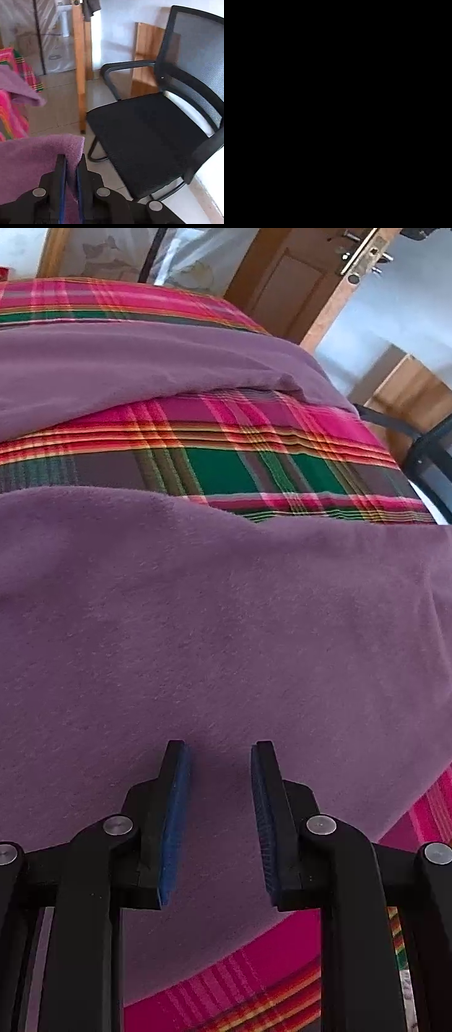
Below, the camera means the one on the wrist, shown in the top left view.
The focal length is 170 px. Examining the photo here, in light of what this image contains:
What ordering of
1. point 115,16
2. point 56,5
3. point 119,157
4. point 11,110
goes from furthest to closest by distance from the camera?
point 56,5
point 115,16
point 119,157
point 11,110

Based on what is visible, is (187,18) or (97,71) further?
(97,71)

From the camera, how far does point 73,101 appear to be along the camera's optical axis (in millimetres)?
1458

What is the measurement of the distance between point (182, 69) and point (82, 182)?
75.5 centimetres

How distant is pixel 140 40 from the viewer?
969mm

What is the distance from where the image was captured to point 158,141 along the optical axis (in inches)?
24.80

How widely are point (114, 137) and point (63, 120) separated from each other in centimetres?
74.2

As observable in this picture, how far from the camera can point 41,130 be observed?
1.15 meters

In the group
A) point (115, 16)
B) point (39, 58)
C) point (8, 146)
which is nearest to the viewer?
point (8, 146)

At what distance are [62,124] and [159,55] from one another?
2.761ft

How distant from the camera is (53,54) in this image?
1727 mm

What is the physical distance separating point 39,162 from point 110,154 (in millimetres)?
462

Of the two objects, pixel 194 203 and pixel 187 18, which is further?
pixel 194 203

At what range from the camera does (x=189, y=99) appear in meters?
0.77

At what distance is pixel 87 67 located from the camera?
5.426 feet

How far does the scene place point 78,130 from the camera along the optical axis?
118.7 centimetres

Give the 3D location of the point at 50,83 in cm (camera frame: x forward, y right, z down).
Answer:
(167.5, -63.5, -30.4)

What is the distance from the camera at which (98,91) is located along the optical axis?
5.250ft

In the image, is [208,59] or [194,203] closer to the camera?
[208,59]

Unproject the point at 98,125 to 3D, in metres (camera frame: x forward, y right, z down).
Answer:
(0.672, -0.053, 0.053)

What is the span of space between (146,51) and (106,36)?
58.6 centimetres

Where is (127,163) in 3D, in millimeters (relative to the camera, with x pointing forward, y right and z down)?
(544, 56, 167)

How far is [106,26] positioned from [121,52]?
278mm
